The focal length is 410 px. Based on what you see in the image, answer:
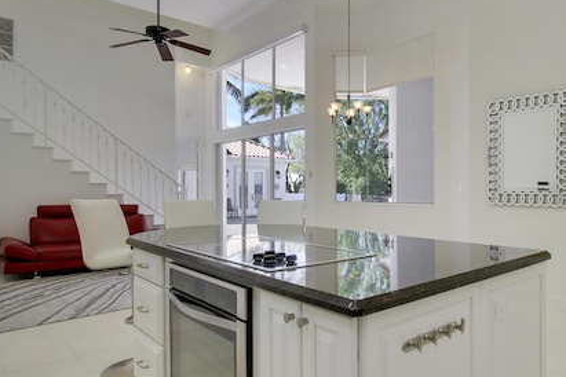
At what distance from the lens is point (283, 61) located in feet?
25.3

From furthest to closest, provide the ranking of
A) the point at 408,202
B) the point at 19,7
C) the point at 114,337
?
the point at 19,7
the point at 408,202
the point at 114,337

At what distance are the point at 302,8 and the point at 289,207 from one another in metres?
4.35

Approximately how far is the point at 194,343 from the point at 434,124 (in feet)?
14.7

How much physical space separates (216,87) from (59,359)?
734 cm

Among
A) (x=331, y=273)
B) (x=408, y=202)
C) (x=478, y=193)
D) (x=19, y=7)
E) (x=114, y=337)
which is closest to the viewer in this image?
(x=331, y=273)

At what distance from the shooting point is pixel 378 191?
609 centimetres

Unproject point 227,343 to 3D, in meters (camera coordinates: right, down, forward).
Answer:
(-0.19, 0.57, 1.52)

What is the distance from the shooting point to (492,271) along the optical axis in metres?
1.35

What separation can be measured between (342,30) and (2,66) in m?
5.75

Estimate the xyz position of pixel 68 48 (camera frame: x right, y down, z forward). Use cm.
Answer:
(-382, -253, 813)

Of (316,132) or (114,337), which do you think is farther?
(316,132)

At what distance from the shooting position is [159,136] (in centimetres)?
896

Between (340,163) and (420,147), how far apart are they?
1.34 meters

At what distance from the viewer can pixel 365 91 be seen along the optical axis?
6284 mm

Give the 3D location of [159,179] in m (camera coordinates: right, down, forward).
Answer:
(-2.50, -0.18, 8.94)

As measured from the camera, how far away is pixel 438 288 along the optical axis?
1.16 meters

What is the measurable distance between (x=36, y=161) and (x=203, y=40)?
4446mm

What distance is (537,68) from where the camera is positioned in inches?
148

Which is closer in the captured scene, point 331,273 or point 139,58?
point 331,273

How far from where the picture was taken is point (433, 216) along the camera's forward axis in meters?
5.27

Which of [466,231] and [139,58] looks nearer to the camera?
[466,231]

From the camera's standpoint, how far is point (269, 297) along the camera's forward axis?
1.33 metres
